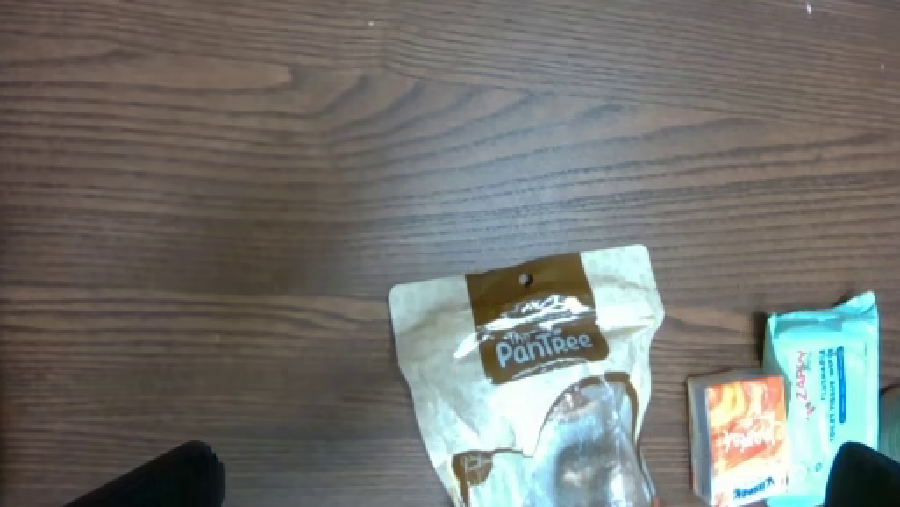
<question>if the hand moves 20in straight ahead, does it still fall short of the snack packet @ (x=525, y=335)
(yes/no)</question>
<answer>No</answer>
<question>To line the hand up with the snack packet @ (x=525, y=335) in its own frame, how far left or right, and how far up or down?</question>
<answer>0.3in right and 3.7in down</answer>
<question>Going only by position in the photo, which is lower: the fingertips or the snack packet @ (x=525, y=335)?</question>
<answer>The fingertips</answer>
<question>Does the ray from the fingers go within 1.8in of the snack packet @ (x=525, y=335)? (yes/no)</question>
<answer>No</answer>
